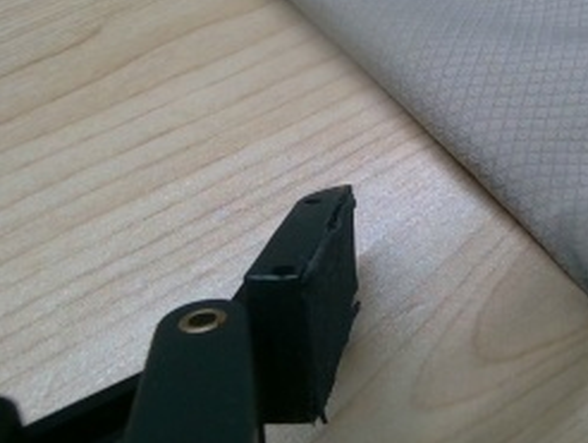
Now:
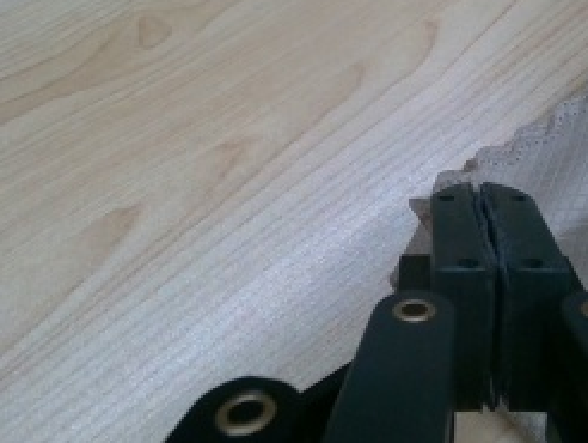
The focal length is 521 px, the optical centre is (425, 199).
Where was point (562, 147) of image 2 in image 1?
out of view
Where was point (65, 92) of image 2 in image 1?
out of view
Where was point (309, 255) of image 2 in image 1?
out of view
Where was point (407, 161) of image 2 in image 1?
out of view
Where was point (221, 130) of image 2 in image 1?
out of view
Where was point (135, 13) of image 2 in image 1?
out of view
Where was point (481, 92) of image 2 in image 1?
out of view
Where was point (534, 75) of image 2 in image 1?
out of view
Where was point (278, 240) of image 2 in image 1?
out of view
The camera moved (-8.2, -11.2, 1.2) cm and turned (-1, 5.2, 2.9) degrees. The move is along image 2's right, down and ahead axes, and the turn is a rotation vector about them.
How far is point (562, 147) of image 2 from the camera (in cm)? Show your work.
Same point in image 1: out of view, so can't triangulate
Depth by eye ~ 12.4 cm
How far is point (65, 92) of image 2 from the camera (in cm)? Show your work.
Same point in image 1: out of view, so can't triangulate
Depth by eye ~ 16.6 cm
